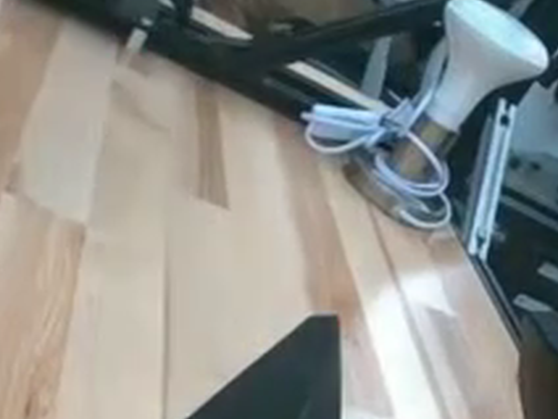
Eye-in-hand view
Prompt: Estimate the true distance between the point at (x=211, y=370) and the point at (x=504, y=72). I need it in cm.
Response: about 37 centimeters

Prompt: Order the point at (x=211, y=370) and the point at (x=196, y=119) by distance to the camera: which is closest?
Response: the point at (x=211, y=370)

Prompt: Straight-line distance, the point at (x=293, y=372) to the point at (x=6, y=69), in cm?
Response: about 51 centimeters

